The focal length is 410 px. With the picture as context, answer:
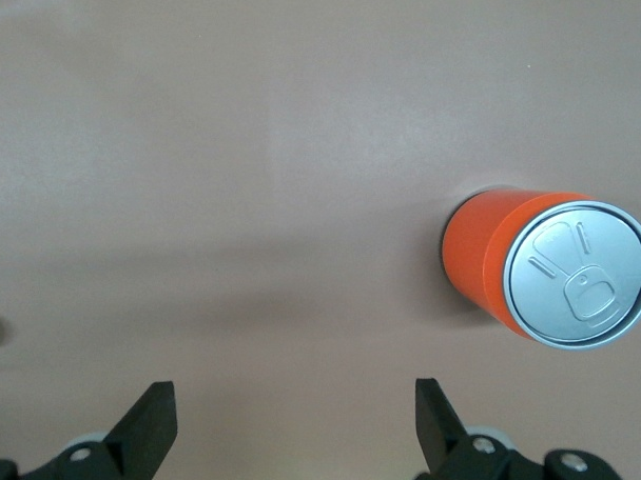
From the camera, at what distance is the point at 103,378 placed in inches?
26.42

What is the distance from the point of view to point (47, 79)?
1.975ft

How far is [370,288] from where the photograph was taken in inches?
25.51

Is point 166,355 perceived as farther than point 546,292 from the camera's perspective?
Yes

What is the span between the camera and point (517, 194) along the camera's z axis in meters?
0.518

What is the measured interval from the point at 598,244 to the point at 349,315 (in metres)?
0.355

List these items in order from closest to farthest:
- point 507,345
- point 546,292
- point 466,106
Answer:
point 546,292
point 466,106
point 507,345

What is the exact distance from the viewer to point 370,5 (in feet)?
1.922

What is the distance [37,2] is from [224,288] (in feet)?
1.633

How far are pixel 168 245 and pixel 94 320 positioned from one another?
0.578 feet

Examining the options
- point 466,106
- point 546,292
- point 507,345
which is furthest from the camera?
point 507,345

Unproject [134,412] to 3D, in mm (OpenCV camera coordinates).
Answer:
(-73, 67, 159)

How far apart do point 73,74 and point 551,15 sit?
2.330ft

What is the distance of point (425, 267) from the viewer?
2.107 feet

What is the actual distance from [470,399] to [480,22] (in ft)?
1.938

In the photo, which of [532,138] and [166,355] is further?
[166,355]

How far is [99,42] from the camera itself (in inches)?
23.38

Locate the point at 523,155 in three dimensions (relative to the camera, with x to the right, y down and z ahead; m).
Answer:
(0.309, -0.130, 0.615)

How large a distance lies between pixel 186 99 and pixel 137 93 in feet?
0.239

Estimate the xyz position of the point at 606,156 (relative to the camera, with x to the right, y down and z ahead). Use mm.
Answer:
(438, -128, 614)

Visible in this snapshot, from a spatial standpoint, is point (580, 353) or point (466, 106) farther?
point (580, 353)

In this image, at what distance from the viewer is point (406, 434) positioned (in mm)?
684

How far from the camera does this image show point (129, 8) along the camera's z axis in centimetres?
58.7
